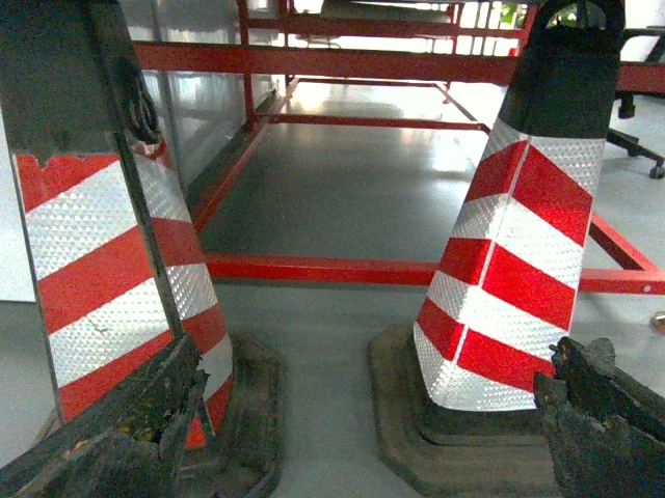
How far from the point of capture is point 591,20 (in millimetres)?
449

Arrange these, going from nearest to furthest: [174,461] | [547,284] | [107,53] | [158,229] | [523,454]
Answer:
1. [174,461]
2. [107,53]
3. [158,229]
4. [547,284]
5. [523,454]

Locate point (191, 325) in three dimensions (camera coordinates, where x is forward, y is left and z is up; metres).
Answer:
(0.510, 0.183, -0.081)

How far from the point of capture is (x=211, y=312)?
59.3 cm

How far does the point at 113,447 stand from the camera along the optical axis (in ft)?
0.22

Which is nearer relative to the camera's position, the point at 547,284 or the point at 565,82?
the point at 565,82

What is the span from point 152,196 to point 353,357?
0.53m

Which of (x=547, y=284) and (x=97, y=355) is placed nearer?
(x=97, y=355)

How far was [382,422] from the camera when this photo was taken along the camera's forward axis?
68.9cm

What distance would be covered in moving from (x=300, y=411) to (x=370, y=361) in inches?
6.58

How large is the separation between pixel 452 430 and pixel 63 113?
2.089 feet

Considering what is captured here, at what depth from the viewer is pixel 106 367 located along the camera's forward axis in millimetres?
478

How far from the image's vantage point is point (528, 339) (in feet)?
1.91

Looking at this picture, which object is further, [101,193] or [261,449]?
[261,449]

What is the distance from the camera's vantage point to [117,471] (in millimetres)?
67

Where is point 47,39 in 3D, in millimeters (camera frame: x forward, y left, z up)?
(353, 249, 186)

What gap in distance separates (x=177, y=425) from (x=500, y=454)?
663 mm

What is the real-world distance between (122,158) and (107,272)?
0.398 feet

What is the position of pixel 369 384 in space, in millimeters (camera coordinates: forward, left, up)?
(783, -51, -235)

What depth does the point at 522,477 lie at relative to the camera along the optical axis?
0.61m

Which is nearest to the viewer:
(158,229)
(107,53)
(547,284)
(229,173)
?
(107,53)

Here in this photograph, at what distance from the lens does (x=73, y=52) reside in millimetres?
360

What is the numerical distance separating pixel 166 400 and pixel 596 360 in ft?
0.28
